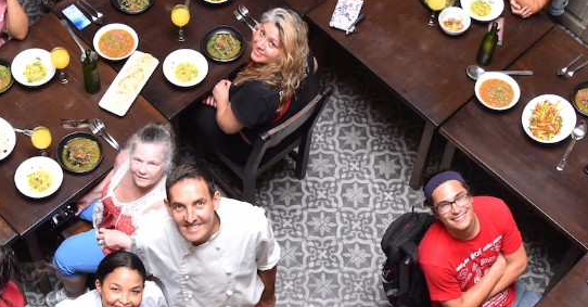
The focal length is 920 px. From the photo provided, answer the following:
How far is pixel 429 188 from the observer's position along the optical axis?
424 cm

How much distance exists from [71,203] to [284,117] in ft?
3.91

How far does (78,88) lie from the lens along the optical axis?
4982mm

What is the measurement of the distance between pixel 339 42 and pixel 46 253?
205 centimetres

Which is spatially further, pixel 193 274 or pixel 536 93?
pixel 536 93

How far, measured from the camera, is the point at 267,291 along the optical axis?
14.7ft

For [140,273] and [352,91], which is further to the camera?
[352,91]

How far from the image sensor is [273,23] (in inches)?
179

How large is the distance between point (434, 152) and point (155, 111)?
1976 millimetres

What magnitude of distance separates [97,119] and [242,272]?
1334mm

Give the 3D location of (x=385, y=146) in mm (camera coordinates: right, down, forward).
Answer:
(592, -43, 5967)

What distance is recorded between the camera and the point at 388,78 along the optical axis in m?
5.17

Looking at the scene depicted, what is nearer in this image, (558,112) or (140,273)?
(140,273)

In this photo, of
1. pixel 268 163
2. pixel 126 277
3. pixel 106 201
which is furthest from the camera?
pixel 268 163

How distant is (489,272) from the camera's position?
4.52m

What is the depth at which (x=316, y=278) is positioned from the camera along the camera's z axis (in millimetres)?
5440

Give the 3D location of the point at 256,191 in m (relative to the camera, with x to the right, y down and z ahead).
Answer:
(-0.23, 0.23, 5.73)

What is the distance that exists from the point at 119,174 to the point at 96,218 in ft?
1.00

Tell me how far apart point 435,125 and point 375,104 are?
3.82ft

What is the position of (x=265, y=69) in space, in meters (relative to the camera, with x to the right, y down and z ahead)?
(-0.14, -0.42, 4.63)

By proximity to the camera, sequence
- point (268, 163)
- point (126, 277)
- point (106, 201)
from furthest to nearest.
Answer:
point (268, 163) → point (106, 201) → point (126, 277)

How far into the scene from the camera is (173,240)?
3.90 meters

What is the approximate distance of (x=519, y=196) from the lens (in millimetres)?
4870
